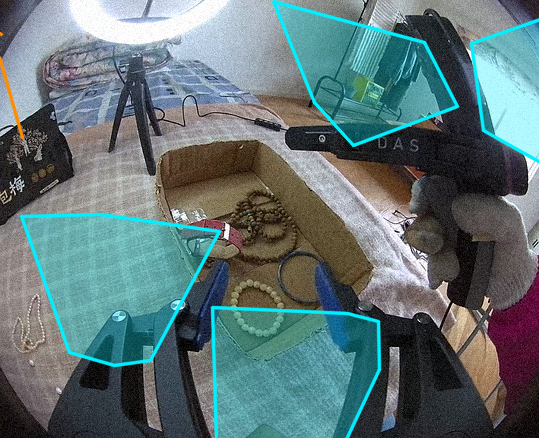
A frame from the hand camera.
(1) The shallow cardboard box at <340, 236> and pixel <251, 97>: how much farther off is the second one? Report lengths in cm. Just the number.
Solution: 44.6
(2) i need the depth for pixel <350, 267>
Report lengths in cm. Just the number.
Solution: 23.8
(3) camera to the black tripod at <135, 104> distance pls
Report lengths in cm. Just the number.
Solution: 24.4
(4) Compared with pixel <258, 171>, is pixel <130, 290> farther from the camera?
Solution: no
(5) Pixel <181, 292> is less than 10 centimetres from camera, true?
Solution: no
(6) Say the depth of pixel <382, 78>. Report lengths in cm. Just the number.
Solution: 174.1
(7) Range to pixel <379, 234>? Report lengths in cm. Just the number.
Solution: 34.4
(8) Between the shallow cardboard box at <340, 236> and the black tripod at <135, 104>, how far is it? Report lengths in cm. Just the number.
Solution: 36.1
